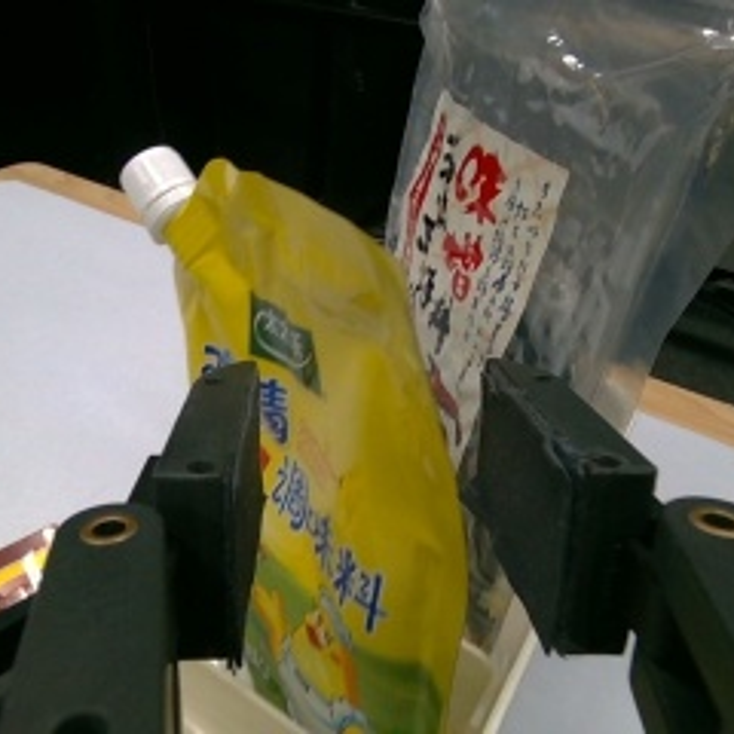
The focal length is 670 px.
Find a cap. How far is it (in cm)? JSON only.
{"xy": [160, 178], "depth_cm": 19.4}
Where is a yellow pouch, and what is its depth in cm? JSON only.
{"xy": [295, 304], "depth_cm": 16.2}
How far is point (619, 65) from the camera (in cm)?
16.0
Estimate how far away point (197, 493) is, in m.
0.07
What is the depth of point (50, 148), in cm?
151.3
